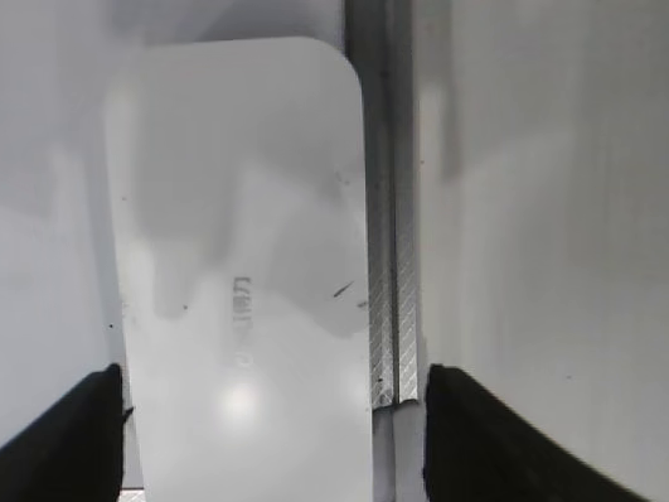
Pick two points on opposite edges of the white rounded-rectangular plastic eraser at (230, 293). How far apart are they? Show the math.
Physical size ≈ 6.3 cm
Endpoints: (123, 297), (367, 289)
Apparent size = √((367 − 123)² + (297 − 289)²) = 244 px
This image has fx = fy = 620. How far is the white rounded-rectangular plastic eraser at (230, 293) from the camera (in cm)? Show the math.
Distance = focal length × physical size ÷ apparent size = 620 × 6.3 ÷ 244 = 16.0 cm
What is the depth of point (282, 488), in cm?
17.1
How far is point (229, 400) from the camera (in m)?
0.164
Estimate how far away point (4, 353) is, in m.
0.206
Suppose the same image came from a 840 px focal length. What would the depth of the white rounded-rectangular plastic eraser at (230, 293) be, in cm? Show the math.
Distance = focal length × physical size ÷ apparent size = 840 × 6.3 ÷ 244 = 21.7 cm
